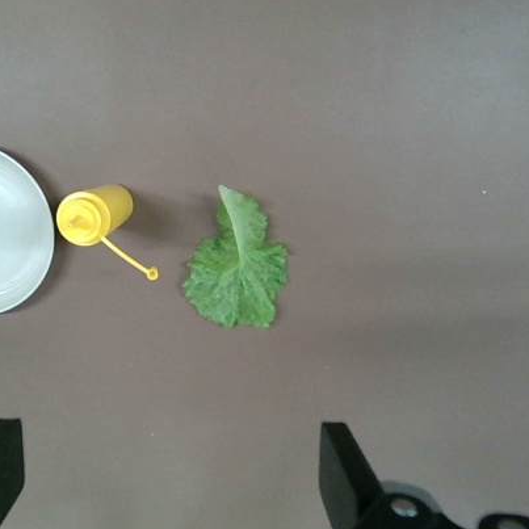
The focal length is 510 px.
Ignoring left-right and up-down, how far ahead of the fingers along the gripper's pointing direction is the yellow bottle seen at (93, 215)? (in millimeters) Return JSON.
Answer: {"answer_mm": 274}
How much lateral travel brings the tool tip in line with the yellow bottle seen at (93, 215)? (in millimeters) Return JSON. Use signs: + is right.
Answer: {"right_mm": -84}
